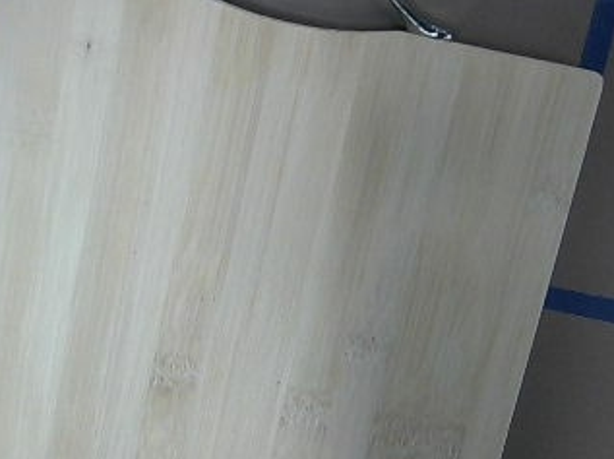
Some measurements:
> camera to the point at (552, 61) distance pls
35.5 centimetres.
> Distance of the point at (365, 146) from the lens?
35.3 centimetres.
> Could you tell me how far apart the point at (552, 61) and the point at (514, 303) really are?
9.7 centimetres.
